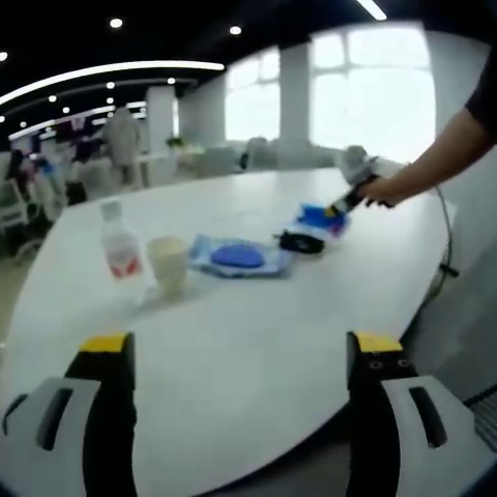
What's the real length of the white paper cup at pixel (165, 251), longest dimension?
A: 4.0in B: 7.8in C: 2.0in
A
Which is closer: the white paper cup at pixel (165, 251), the blue disc at pixel (236, 256)?
A: the blue disc B: the white paper cup
B
